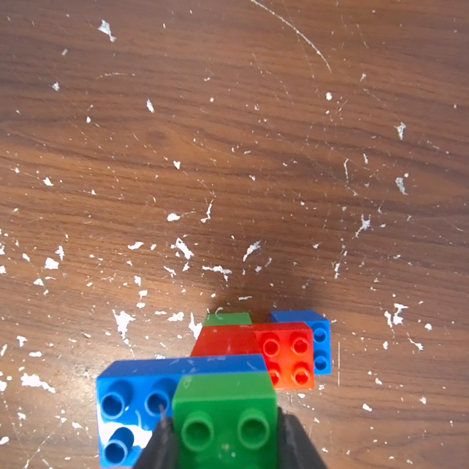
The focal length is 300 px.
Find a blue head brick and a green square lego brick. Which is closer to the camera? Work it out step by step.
Blue head brick: at (135, 387), depth: about 10.8 cm
Green square lego brick: at (223, 405), depth: about 8.7 cm
Compare the depths: 8.7 < 10.8
Closer to the camera: green square lego brick
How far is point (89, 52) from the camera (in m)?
0.22
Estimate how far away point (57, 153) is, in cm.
22.3
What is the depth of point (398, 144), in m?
0.22
